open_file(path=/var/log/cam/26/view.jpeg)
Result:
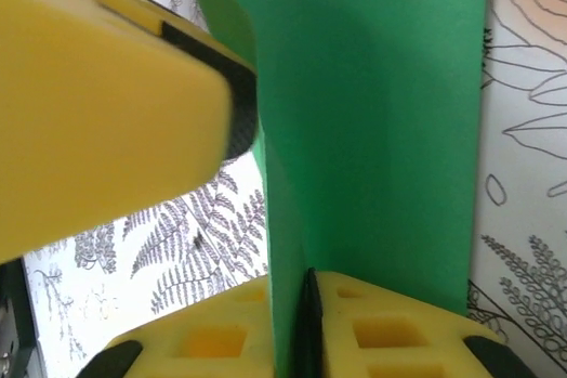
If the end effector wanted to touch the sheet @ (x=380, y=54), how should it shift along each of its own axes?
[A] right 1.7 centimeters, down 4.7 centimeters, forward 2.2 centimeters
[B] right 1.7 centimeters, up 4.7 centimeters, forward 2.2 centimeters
[B]

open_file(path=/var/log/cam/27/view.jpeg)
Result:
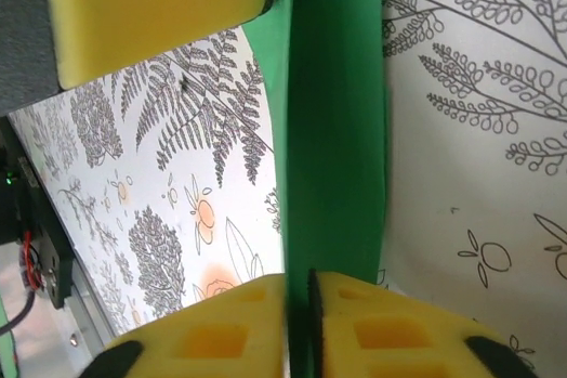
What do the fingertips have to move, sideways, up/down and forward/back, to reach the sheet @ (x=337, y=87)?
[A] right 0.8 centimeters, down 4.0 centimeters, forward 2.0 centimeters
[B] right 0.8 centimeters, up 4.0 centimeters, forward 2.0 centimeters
[B]

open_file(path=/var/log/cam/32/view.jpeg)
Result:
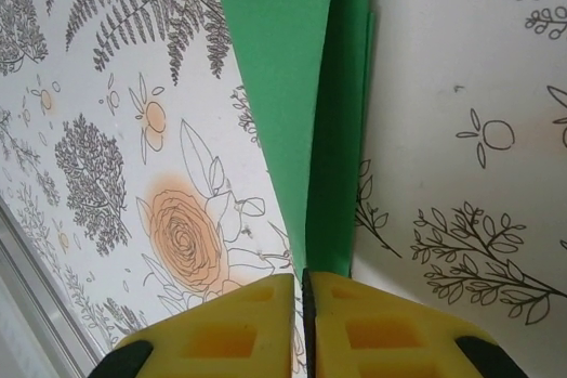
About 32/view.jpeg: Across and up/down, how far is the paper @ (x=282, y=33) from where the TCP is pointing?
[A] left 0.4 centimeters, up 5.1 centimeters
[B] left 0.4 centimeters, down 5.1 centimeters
[A]

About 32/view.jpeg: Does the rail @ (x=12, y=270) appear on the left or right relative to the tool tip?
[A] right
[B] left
[B]

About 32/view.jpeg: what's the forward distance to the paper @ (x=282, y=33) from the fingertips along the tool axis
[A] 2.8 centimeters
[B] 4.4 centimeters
[A]

